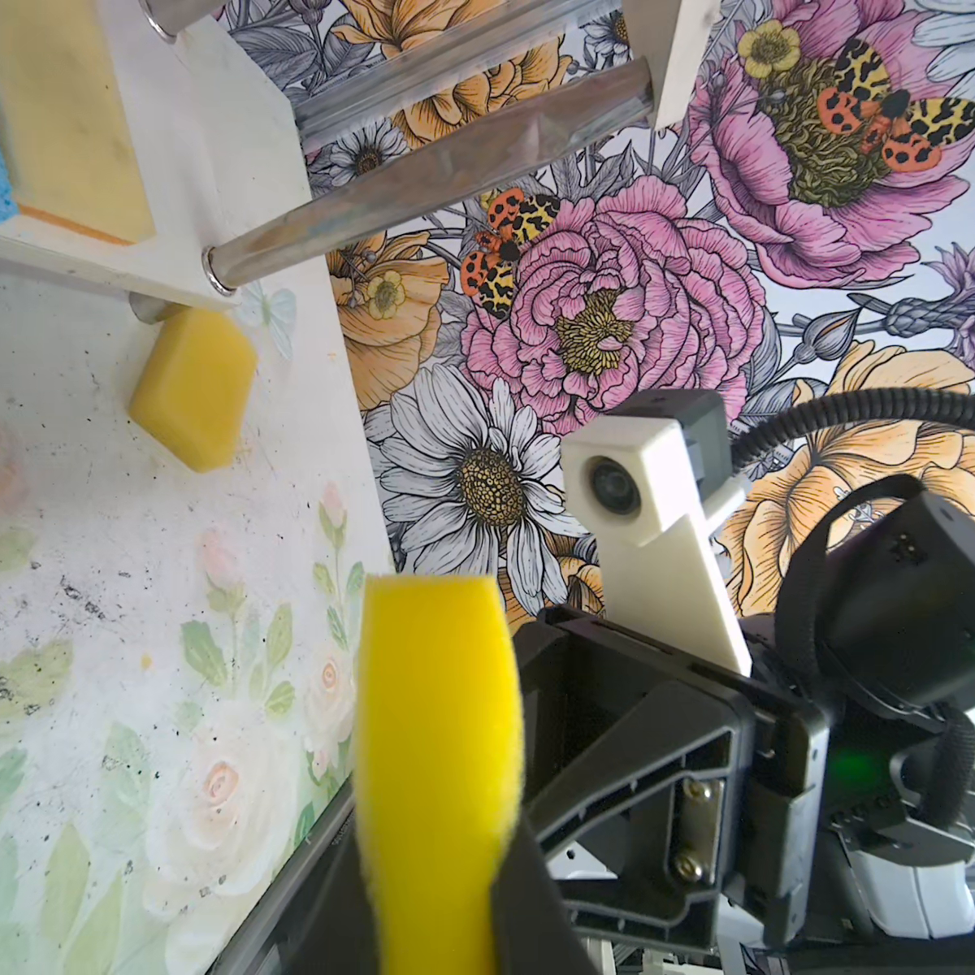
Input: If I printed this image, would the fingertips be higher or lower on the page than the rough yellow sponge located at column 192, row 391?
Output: Lower
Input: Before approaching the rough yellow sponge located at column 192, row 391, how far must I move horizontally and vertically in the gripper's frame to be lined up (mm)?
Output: Left: 164 mm; down: 35 mm
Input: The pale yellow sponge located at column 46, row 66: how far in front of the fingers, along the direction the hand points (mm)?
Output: 223 mm
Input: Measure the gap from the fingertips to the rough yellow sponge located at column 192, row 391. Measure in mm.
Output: 339 mm
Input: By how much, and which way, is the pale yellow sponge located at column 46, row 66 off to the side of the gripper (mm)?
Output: Left: 165 mm
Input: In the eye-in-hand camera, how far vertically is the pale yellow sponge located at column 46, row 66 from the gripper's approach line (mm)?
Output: Up: 127 mm
